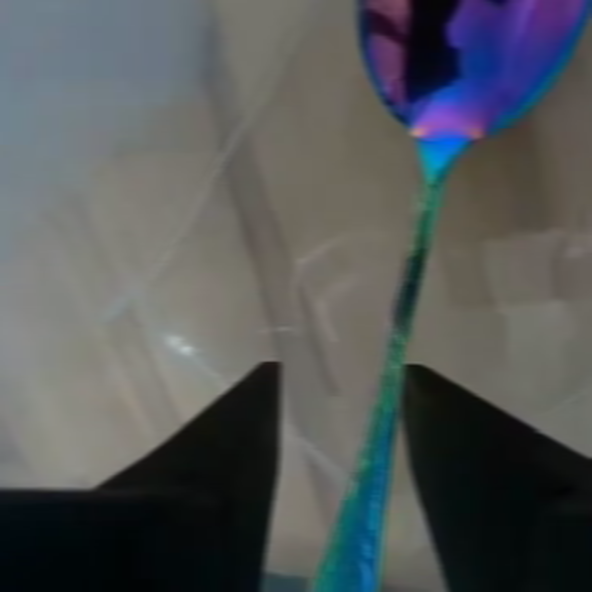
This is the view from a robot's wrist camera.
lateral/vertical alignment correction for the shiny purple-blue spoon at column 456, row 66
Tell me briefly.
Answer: You'd go 1.7 cm right and 6.2 cm up.
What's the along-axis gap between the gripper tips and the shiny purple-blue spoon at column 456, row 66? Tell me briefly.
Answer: 0.6 cm in the pointing direction.
